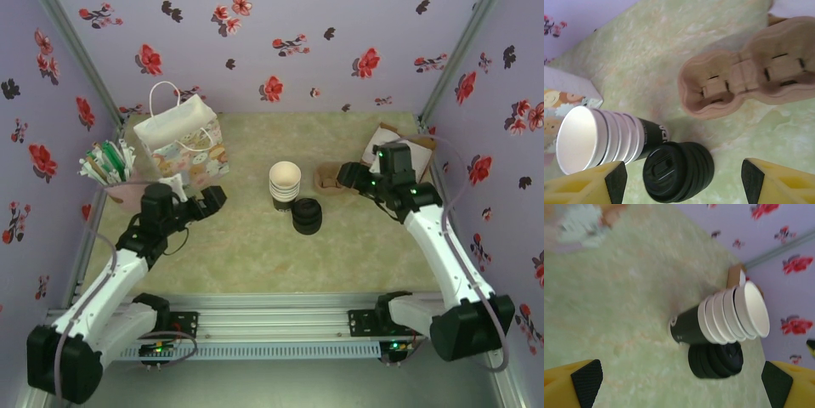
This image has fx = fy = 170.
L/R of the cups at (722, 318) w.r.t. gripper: right
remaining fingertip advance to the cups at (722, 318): 0.143 m
